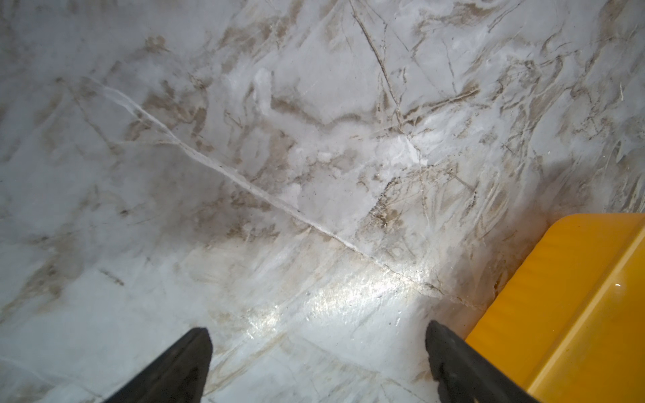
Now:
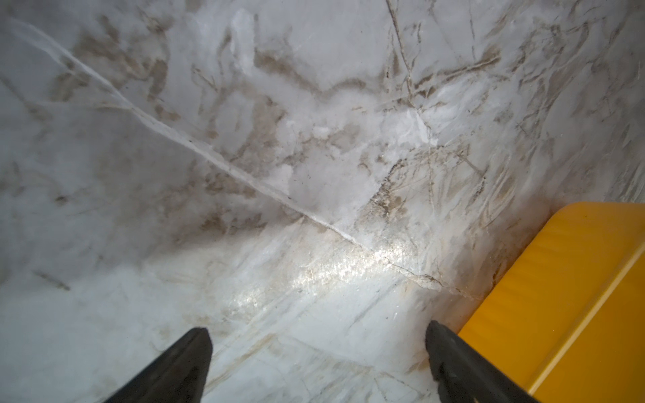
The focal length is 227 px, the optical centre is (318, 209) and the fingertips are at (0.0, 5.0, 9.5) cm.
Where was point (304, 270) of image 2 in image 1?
[311, 274]
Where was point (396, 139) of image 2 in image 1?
[389, 161]
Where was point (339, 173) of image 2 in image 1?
[340, 190]
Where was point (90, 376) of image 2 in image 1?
[131, 361]
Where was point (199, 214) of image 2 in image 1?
[225, 224]
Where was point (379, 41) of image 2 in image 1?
[370, 83]
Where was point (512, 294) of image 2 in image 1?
[512, 301]
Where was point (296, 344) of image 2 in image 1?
[305, 344]
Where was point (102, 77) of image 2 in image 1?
[161, 122]
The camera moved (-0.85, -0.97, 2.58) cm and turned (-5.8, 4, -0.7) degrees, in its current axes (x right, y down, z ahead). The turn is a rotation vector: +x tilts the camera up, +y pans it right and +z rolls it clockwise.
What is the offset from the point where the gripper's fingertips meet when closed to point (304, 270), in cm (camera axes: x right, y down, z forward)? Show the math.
Match in image 1: (311, 274)
Lens distortion: small
Without the rotation = (311, 274) rotated by (5.8, -4, 0.7) degrees = (295, 250)
Shift in y = 250 − 270 = -20 px
Pixels from centre = 250 − 209 = 41 px
Depth = (focal length × move down − pixels from centre × move ahead) / shift = (227 × (-0.97) − 41 × 2.58) / (-20) = (-220.19 − 105.78) / (-20) = -325.97 / (-20) = 16.3 cm
Right of the camera ≈ -1.1 cm
Down from the camera ≈ 4.1 cm
From the fingertips = (right, down, depth) − fingertips = (-1.1, 4.1, 16.3) − (0.0, 5.0, 9.5) = (-1.1, -0.9, 6.8) cm
Between the fingers? no
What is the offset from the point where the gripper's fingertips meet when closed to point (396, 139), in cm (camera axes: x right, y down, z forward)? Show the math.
Match in image 1: (389, 161)
Lens distortion: small
Without the rotation = (389, 161) rotated by (5.8, -4, 0.7) degrees = (374, 138)
Shift in x = 374 − 396 = -22 px
Pixels from centre = 374 − 318 = 56 px
Depth = (focal length × move right − pixels from centre × move ahead) / shift = (227 × (-0.85) − 56 × 2.58) / (-22) = (-192.95 − 144.48) / (-22) = -337.43 / (-22) = 15.3 cm
Right of the camera ≈ 5.3 cm
Down from the camera ≈ -4.4 cm
From the fingertips = (right, down, depth) − fingertips = (5.3, -4.4, 15.3) − (0.0, 5.0, 9.5) = (5.3, -9.4, 5.8) cm
Between the fingers? no
